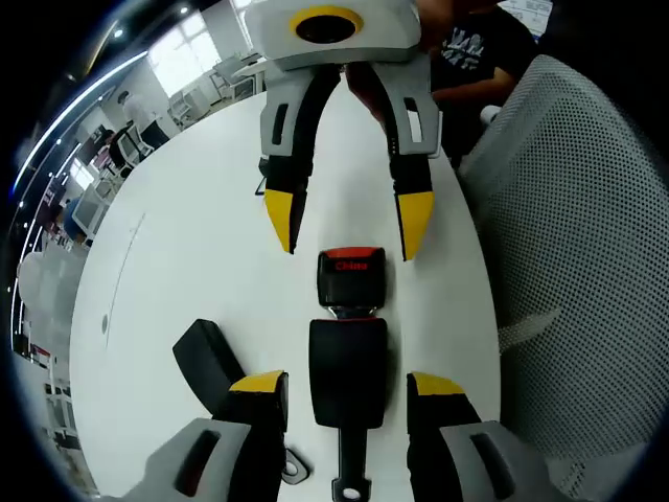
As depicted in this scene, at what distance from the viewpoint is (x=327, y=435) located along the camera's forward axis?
0.127m

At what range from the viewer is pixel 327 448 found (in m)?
0.122

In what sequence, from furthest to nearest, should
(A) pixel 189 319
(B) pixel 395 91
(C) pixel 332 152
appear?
(C) pixel 332 152, (A) pixel 189 319, (B) pixel 395 91

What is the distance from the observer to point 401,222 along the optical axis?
127mm

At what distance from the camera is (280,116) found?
0.363 feet

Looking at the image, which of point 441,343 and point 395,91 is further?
point 441,343

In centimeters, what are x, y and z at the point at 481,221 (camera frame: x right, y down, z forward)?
(14.0, -4.5, 19.4)

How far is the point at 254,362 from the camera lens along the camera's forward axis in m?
0.158

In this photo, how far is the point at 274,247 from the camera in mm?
200

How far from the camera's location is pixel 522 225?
14.5cm

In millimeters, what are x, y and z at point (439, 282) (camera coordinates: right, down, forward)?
(74, 14, 162)

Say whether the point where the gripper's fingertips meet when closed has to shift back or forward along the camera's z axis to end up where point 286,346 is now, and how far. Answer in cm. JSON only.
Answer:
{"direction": "forward", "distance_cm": 4.4}

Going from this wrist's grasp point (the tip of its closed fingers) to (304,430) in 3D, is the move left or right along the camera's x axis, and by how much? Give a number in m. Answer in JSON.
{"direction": "left", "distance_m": 0.033}

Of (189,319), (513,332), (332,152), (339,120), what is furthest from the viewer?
(339,120)

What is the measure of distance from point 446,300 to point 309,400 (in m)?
0.127

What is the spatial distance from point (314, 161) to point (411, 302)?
0.194m

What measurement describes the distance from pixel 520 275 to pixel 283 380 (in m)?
0.192

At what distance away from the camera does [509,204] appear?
158mm

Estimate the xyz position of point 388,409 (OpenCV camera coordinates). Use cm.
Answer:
(3.0, 10.1, 13.0)

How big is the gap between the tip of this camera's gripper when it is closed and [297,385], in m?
0.059

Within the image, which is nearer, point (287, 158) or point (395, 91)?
point (395, 91)

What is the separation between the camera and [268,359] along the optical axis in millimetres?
157

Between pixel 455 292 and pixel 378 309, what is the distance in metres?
0.062

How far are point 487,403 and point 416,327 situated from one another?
8.6 cm

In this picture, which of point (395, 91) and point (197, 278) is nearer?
point (395, 91)

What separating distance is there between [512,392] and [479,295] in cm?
9.1

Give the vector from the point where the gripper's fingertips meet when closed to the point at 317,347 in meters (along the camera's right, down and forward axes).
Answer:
(-0.020, -0.008, 0.012)
